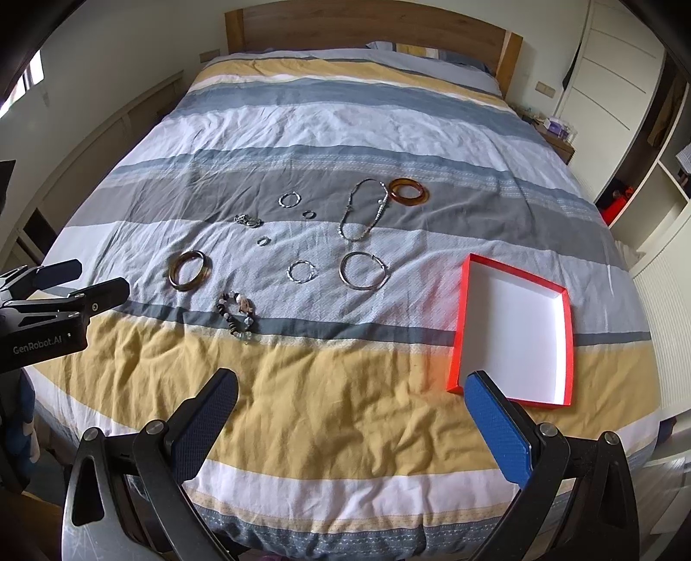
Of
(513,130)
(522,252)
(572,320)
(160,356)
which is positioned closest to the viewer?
(160,356)

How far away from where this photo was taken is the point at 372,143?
584 millimetres

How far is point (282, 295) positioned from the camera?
0.36 metres

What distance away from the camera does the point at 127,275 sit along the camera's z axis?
35.6 cm

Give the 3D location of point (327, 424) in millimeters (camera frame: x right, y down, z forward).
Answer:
(-27, 149, 277)

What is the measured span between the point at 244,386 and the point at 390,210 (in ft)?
1.22

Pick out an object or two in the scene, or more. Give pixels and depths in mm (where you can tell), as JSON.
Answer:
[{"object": "amber bangle", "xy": [409, 191]}, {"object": "duvet", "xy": [346, 414], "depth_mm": 289}]

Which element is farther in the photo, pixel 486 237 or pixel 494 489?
pixel 486 237

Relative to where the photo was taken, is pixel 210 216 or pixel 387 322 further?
pixel 210 216

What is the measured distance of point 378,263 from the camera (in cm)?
40.2

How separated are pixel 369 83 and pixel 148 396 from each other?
1.27 m

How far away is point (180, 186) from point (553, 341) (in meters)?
0.81

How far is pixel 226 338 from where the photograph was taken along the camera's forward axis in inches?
12.84

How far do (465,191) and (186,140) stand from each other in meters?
0.80

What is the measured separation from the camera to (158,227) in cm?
41.7

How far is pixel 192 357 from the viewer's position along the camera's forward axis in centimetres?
30.5

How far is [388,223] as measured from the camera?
1.462ft

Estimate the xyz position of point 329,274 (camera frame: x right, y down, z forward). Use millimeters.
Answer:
(-32, -29, 387)
